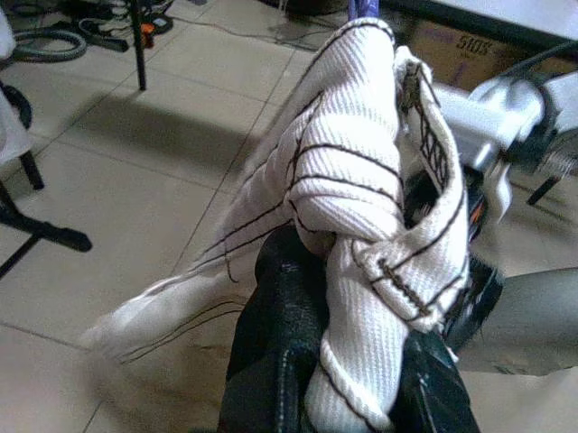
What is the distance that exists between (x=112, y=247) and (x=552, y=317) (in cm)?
91.7

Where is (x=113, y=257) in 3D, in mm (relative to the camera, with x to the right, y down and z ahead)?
(-457, 101, 916)

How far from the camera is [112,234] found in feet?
3.080

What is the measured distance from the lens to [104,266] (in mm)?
905

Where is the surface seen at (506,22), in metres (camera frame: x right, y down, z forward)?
(0.297, -0.275, 0.509)

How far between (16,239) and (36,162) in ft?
0.750

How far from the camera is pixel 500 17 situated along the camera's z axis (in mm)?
509

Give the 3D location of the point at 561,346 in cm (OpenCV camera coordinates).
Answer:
(24.0, 11.6, 32.8)

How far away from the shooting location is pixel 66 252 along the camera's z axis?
0.908 m

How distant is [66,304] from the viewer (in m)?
0.858

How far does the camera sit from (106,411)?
752 millimetres

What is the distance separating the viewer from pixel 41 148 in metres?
1.021

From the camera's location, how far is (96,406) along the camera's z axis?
2.478 feet

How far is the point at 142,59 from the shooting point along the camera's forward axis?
1.181 metres
